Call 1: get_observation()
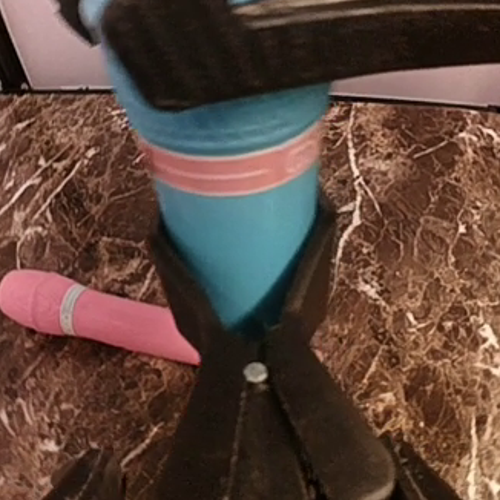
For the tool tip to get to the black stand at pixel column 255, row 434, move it 0.1 cm right, 1.7 cm up and 0.4 cm back.
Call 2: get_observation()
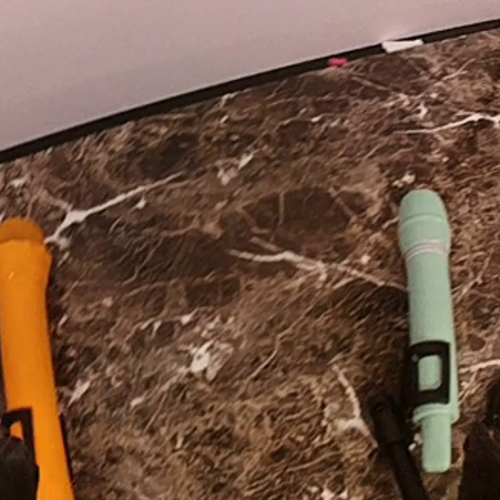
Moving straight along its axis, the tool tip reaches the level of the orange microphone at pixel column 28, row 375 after 16.2 cm.
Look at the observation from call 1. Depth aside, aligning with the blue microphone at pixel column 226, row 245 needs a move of 0.4 cm left and 3.7 cm up.
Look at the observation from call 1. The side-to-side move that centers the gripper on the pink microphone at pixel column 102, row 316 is 9.3 cm left.
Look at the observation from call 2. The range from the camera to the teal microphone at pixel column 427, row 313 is 35.3 cm.
